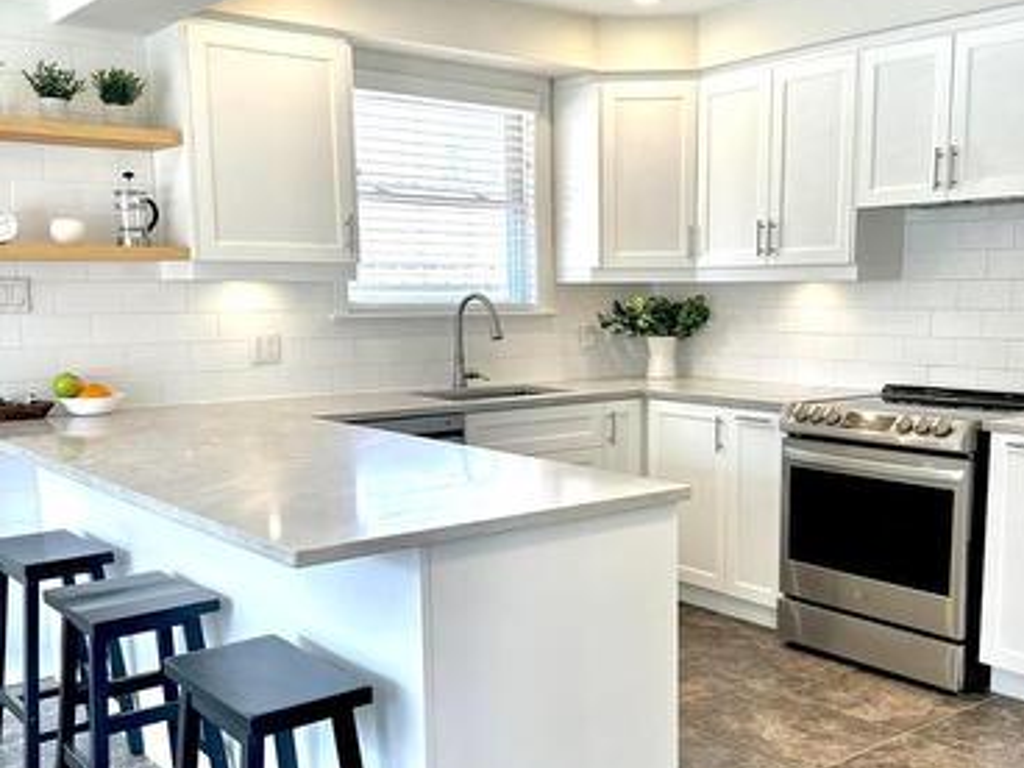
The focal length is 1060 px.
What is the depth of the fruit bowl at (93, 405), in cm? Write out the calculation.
Opposite edges: (56, 401), (121, 397)
Physical span ≈ 21.8 cm
Apparent span = √((121 − 56)² + (401 − 397)²) = 65 px
Depth = focal length × physical span / apparent span = 1060 × 21.8 / 65 = 355.5 cm
